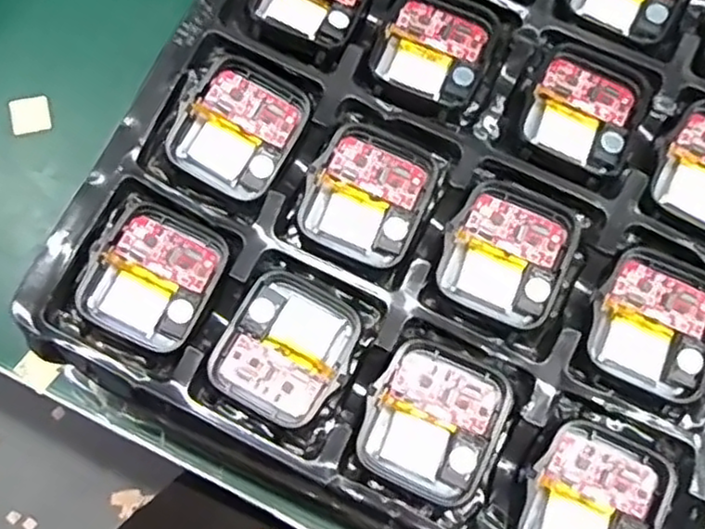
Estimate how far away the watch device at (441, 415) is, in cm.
20.5
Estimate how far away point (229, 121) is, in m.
0.224
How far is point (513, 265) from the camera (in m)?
0.217
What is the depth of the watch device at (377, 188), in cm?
22.5
